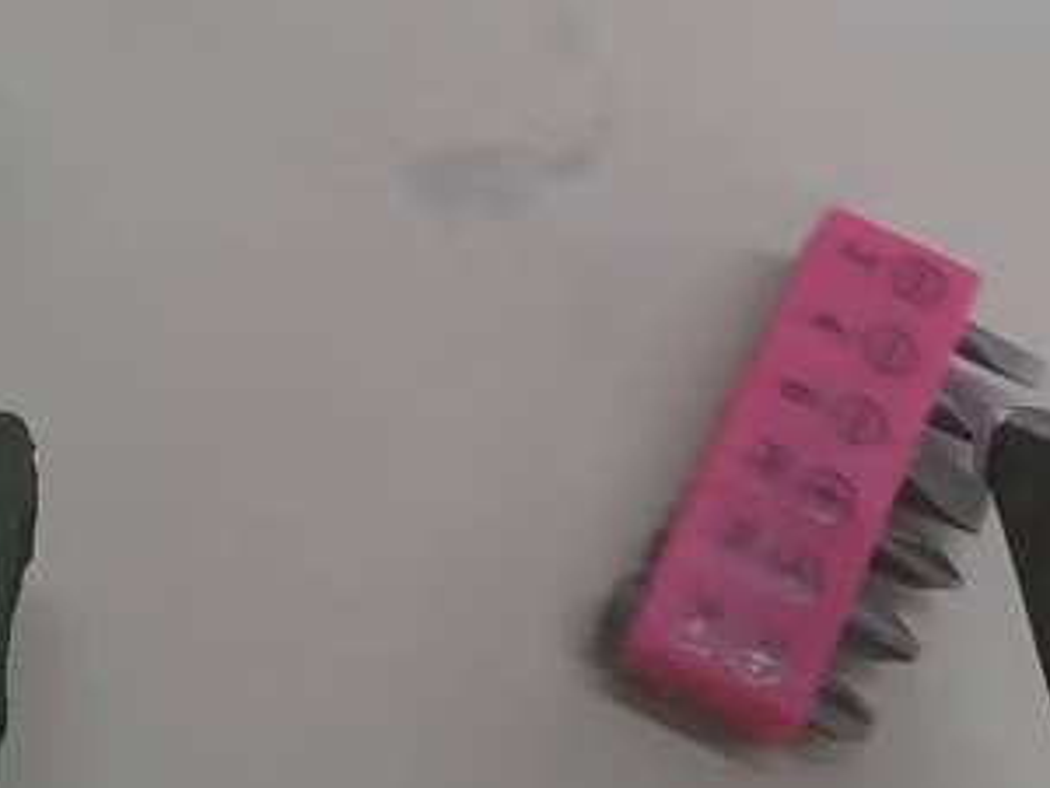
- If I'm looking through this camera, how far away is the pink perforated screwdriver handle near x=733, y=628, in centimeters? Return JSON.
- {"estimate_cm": 11.1}
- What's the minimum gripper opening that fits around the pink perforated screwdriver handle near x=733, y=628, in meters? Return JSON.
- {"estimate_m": 0.016}
